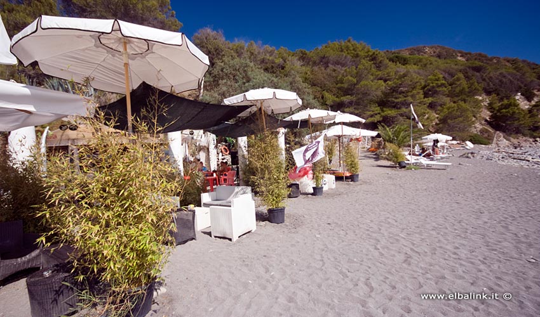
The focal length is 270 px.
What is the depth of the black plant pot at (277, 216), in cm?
466.0
